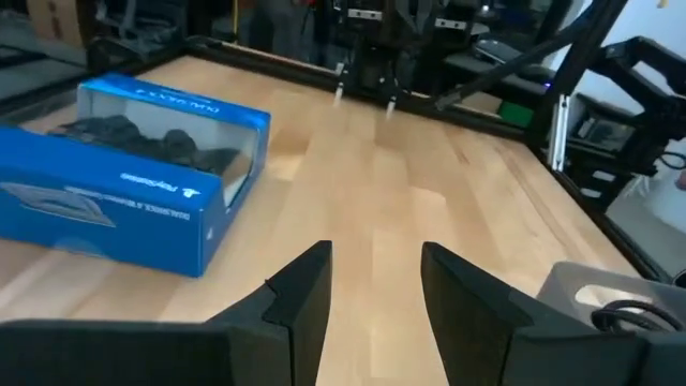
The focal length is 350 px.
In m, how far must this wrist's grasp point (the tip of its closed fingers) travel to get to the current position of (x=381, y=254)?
0.23

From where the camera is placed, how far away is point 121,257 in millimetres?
250

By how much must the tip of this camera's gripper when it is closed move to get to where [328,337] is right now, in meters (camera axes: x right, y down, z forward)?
(-0.023, 0.080, 0.135)

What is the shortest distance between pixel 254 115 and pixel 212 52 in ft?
1.43

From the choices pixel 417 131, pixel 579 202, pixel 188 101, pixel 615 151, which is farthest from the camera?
pixel 615 151

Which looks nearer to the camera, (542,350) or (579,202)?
(542,350)

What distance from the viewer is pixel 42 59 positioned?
254.3 centimetres

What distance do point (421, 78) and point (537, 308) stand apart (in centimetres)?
109.7

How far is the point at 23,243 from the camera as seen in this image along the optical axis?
246 millimetres

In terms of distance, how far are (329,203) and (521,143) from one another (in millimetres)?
553

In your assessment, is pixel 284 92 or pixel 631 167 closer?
pixel 284 92

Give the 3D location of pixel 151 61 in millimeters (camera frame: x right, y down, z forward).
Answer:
(-330, -229, 583)

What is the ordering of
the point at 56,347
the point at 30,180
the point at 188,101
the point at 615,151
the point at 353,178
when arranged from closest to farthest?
the point at 56,347, the point at 30,180, the point at 188,101, the point at 353,178, the point at 615,151

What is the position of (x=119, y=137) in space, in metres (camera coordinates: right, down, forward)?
(-0.190, -0.050, 0.289)

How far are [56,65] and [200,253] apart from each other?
3193 mm

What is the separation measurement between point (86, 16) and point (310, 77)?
305.6cm

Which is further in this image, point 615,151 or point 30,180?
point 615,151

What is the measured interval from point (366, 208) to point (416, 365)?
7.25 inches

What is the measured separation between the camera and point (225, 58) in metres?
0.70

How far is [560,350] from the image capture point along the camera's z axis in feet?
0.15

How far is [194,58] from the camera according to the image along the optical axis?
2.256 ft

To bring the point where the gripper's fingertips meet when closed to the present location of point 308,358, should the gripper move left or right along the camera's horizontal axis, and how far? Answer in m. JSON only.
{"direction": "left", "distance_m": 0.018}

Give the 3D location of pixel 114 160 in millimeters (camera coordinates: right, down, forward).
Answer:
(-162, -25, 240)

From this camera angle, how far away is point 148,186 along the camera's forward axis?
0.23 m

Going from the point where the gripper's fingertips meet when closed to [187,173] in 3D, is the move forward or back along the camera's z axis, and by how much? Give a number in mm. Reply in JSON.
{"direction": "forward", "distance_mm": 140}

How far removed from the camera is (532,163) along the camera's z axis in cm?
65.6

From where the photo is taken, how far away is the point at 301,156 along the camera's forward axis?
1.506 feet
